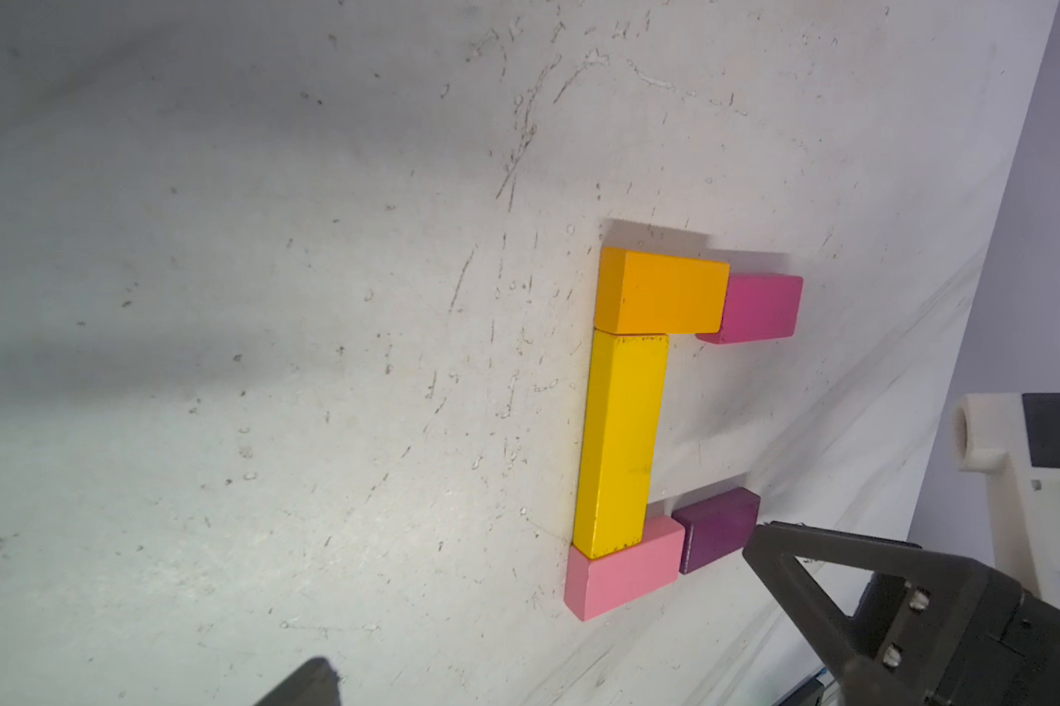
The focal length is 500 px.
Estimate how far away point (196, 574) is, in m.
0.140
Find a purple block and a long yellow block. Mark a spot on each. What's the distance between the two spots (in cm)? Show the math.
Purple block: pixel (718, 522), depth ≈ 27.0 cm
Long yellow block: pixel (629, 360), depth ≈ 19.7 cm
Offset across the image ≈ 9.2 cm
Depth offset = 27.0 - 19.7 = 7.3 cm
Total distance = √(offset across the image² + depth offset²) = √(9.2² + 7.3²) = 11.7 cm
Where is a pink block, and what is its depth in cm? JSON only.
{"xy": [608, 581], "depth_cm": 22.5}
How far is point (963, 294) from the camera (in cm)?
44.0
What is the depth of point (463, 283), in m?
0.163
